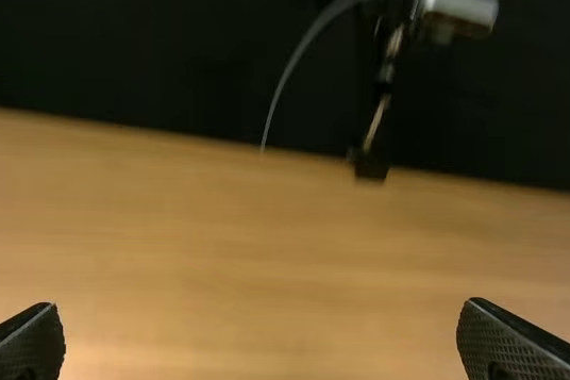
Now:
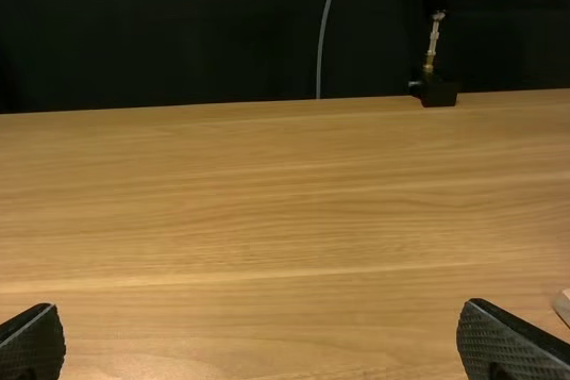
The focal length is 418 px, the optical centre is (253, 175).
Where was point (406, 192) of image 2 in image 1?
[321, 282]
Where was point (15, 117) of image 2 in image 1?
out of view
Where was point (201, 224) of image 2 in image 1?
[125, 290]
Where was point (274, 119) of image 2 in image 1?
[217, 170]
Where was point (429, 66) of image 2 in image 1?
[367, 147]
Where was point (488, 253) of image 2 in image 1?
[375, 363]
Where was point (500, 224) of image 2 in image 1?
[392, 331]
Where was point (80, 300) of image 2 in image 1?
out of view
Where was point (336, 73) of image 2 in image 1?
[285, 125]
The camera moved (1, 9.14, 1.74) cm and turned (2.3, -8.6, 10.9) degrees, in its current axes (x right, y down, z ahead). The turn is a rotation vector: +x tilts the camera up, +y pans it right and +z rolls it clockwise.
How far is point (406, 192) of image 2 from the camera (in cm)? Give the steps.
Same point in image 1: (321, 282)
Lens distortion: small
Without the rotation = (321, 282) rotated by (-2.3, 8.6, -10.9) degrees = (410, 283)
Disparity in y = 283 − 192 = 91 px
Pixels from centre = 283 − 175 = 108 px
Depth = (focal length × move down − pixels from centre × move ahead) / disparity = (418 × 9.14 − 108 × 1.74) / 91 = (3820.52 − 187.92) / 91 = 3632.6 / 91 = 39.9 cm
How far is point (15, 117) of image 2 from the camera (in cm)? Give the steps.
Same point in image 1: out of view, so can't triangulate
Estimated depth ≈ 59.9 cm
